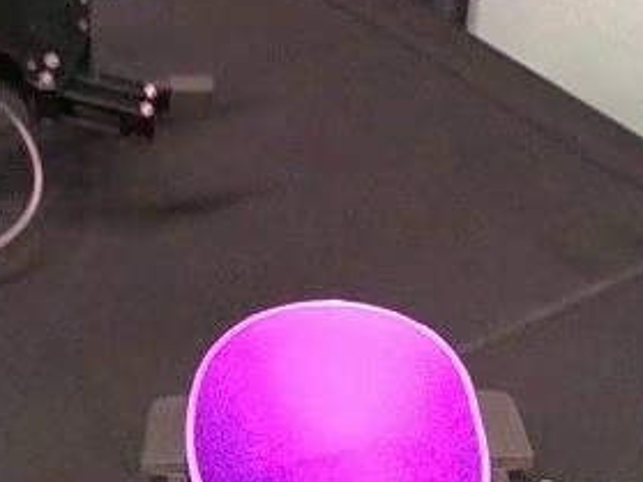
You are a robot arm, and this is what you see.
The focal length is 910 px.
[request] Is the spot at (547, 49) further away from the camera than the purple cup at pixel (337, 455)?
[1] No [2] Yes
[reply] 2
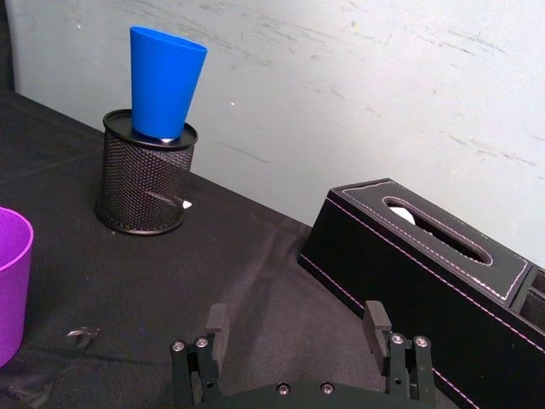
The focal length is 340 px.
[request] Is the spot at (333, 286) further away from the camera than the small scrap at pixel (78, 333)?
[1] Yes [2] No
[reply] 1
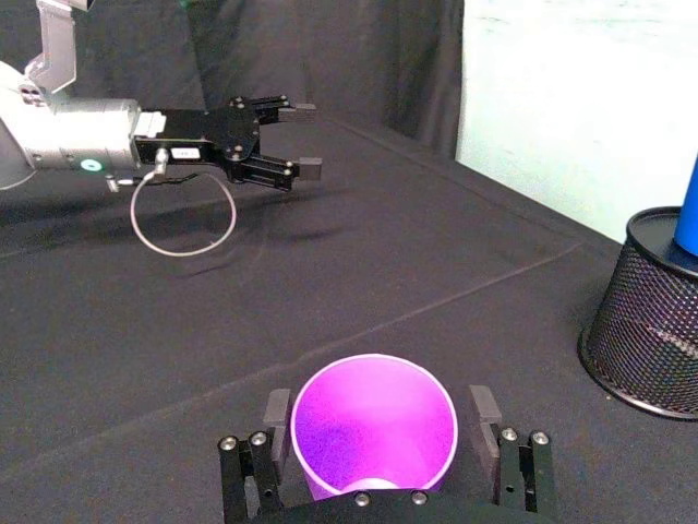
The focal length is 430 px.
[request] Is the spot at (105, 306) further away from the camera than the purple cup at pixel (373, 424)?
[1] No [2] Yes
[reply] 2
